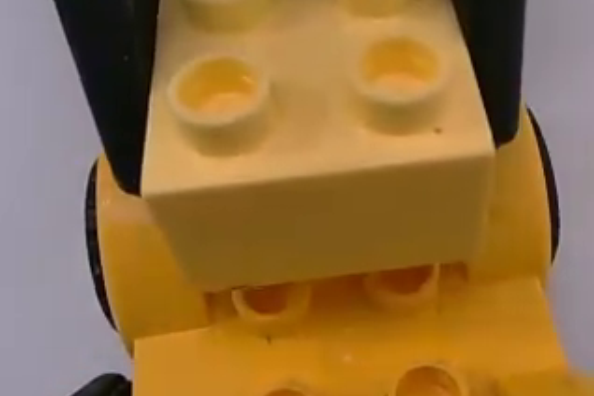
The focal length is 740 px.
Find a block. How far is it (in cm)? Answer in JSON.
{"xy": [316, 96], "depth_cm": 7.3}
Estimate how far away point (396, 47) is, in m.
0.075
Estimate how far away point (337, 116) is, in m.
0.072
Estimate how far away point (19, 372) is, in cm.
10.6
